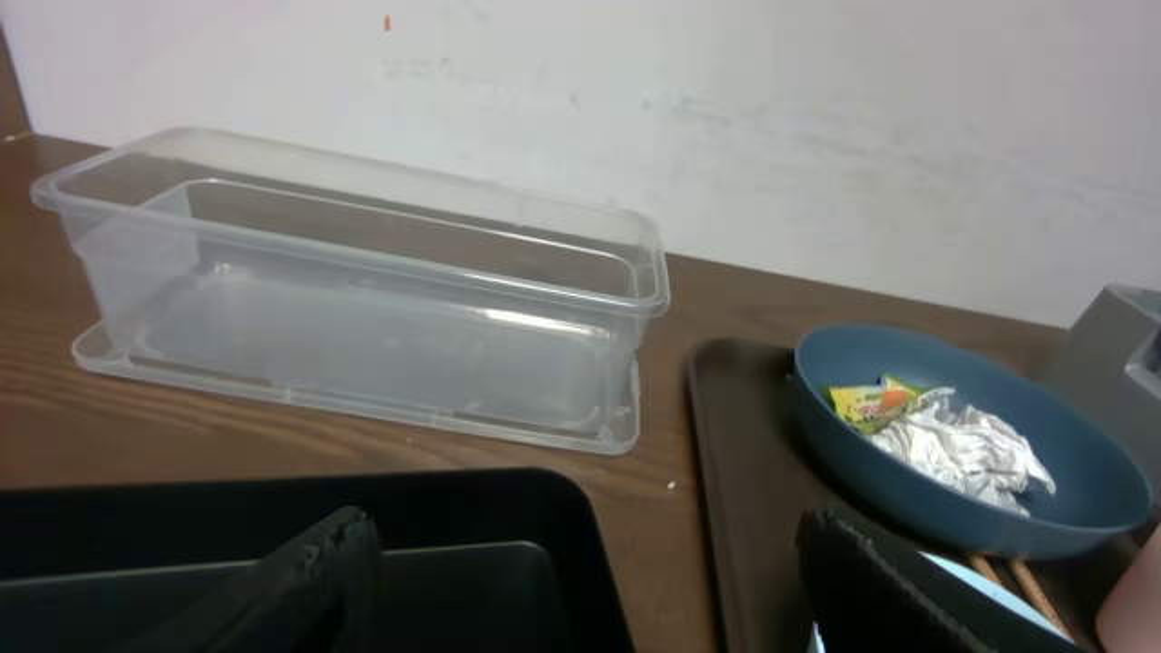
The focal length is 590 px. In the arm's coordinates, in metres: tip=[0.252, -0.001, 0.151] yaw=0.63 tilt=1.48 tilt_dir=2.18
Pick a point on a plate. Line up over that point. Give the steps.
Plate: at (839, 370)
Spot straight below the gripper: below the picture
Error right in the picture ≈ 0.216 m
Error up in the picture ≈ 0.286 m
Picture right, in the arm's axes = (cos(yaw), sin(yaw)) = (cos(0.63), sin(0.63)) = (0.808, 0.589)
Picture up, in the arm's axes = (-sin(yaw), cos(yaw)) = (-0.589, 0.808)
Move = error right × picture right + error up × picture up = 0.216 × (0.808, 0.589) + 0.286 × (-0.589, 0.808) = (0.006, 0.358) m
Target = tip + move = (0.252, -0.001) + (0.006, 0.358) = (0.258, 0.357) m
Length of the move = √(0.006² + 0.358²) = 0.358 m
Lined up before the move (within 0.02 m)? 0.358 ≥ 0.02, so no
